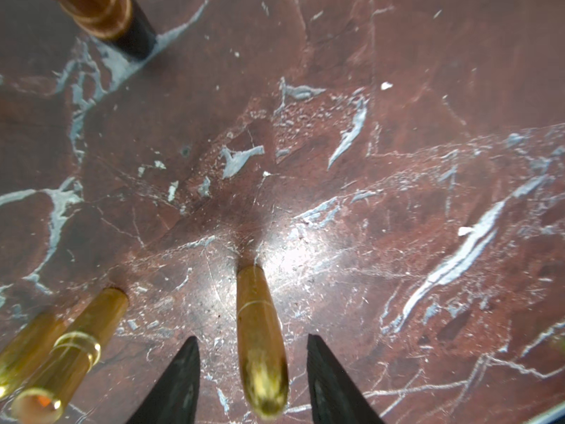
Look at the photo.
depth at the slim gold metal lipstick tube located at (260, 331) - 3.7 inches
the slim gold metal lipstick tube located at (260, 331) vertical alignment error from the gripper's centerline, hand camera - up by 0.2 inches
